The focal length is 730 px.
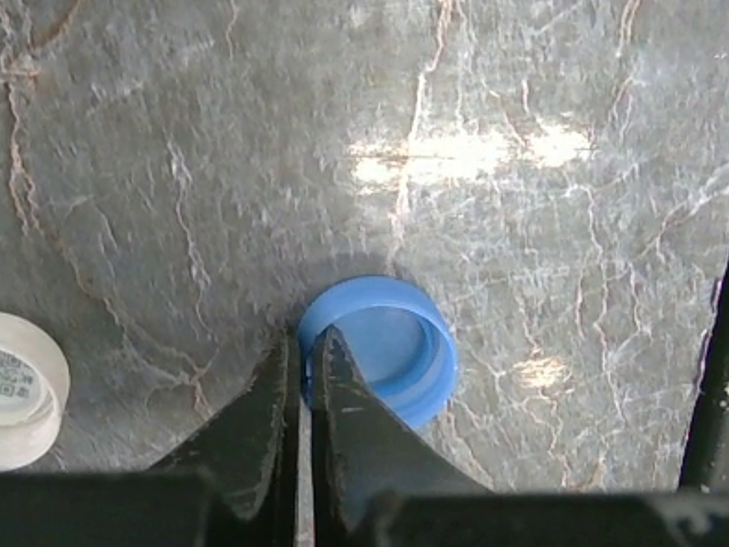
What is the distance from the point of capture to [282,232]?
140 millimetres

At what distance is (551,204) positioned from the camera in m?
0.147

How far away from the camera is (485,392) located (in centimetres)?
16.6

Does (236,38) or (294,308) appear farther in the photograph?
(294,308)

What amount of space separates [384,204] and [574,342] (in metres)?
0.056

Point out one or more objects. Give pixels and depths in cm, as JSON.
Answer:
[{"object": "blue cap", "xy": [383, 351], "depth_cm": 15.3}]

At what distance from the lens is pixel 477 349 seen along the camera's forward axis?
0.160 m

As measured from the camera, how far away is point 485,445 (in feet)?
0.568

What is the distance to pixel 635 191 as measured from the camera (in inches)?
5.84

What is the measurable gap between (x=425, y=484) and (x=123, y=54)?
8.7 cm

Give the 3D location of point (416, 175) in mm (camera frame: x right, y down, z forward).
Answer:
(10, -19, 139)

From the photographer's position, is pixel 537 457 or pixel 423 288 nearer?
pixel 423 288

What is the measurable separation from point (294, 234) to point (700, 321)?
3.69 inches

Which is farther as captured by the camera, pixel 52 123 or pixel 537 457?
pixel 537 457

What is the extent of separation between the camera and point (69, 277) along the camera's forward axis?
137 mm

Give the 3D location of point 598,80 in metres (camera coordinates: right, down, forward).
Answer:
(0.043, -0.036, 0.136)

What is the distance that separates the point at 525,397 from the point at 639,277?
3.6 centimetres

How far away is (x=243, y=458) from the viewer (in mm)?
83
